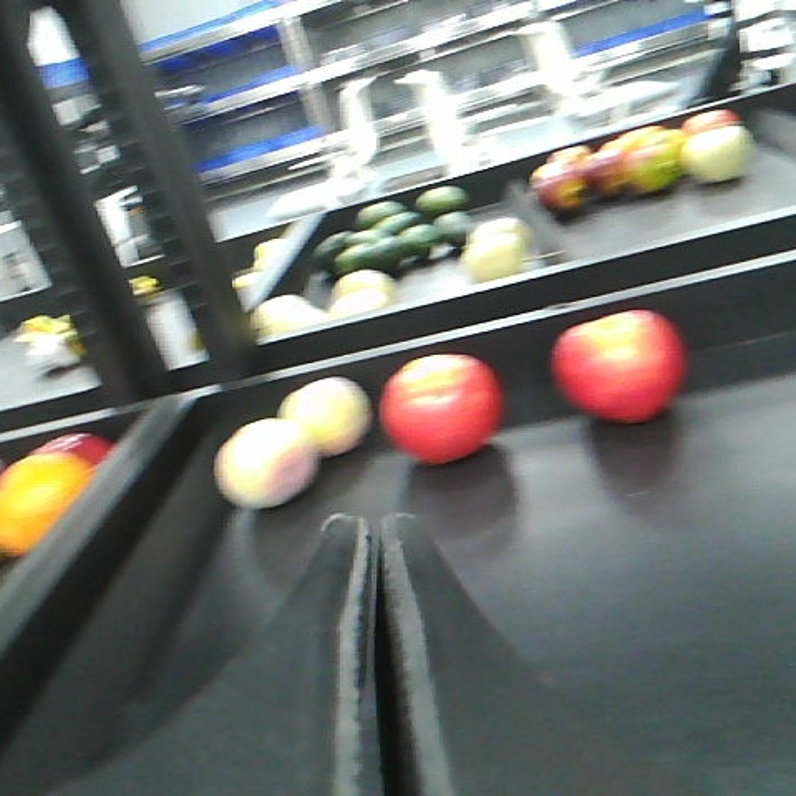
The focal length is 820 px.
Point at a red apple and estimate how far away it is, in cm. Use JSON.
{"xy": [617, 365], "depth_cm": 66.0}
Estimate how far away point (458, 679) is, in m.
0.076
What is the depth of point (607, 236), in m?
1.165
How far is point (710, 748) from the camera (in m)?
0.396
